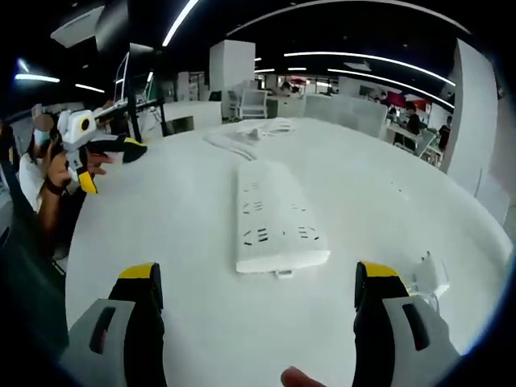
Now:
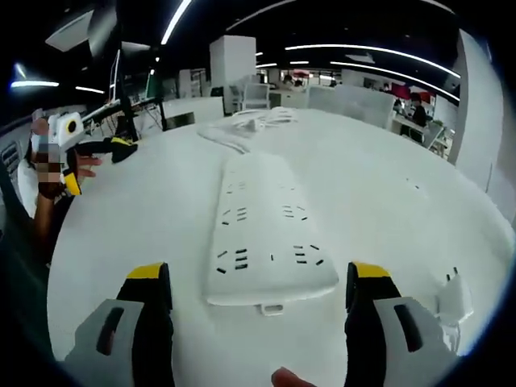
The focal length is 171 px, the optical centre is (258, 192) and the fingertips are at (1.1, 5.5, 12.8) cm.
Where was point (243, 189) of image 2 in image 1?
[257, 188]
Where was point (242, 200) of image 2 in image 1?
[257, 196]
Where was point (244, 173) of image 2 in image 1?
[254, 176]
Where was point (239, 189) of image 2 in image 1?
[253, 188]
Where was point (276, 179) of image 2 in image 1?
[284, 181]
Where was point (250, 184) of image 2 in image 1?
[261, 185]
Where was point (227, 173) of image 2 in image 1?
[240, 176]
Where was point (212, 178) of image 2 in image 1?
[220, 182]
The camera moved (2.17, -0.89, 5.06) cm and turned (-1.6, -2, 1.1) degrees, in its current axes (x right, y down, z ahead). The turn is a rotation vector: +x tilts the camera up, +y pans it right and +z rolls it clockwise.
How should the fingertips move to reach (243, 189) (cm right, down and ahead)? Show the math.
Match in image 1: (257, 188)
Lens distortion: small
With the camera's turn undone = (257, 188) rotated by (1.6, 2, -1.1) degrees = (263, 183)
Shift in x = 263 - 243 = 20 px
Pixels from centre = 263 - 258 = 5 px
Depth = (focal length · move right - pixels from centre · move ahead) / shift = (171 · 2.17 - 5 · 5.06) / 20 = (371.07 - 25.3) / 20 = 345.77 / 20 = 17.3 cm
Right of the camera = (x - centre x) · depth / focal length = (243 - 258) · 17.3 / 171 = -1.5 cm
Down from the camera = (y - centre y) · depth / focal length = (189 - 192) · 17.3 / 171 = -0.3 cm
Offset = (right, down, depth) - fingertips = (-1.5, -0.3, 17.3) - (1.1, 5.5, 12.8) = (-2.6, -5.8, 4.5) cm
Between the fingers? no
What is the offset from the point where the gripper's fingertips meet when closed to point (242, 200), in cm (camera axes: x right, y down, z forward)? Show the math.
Match in image 1: (257, 196)
Lens distortion: small
With the camera's turn undone = (257, 196) rotated by (1.6, 2, -1.1) degrees = (263, 191)
Shift in x = 263 - 242 = 21 px
Pixels from centre = 263 - 258 = 5 px
Depth = (focal length · move right - pixels from centre · move ahead) / shift = (171 · 2.17 - 5 · 5.06) / 21 = (371.07 - 25.3) / 21 = 345.77 / 21 = 16.5 cm
Right of the camera = (x - centre x) · depth / focal length = (242 - 258) · 16.5 / 171 = -1.5 cm
Down from the camera = (y - centre y) · depth / focal length = (200 - 192) · 16.5 / 171 = 0.8 cm
Offset = (right, down, depth) - fingertips = (-1.5, 0.8, 16.5) - (1.1, 5.5, 12.8) = (-2.6, -4.7, 3.7) cm
Between the fingers? no
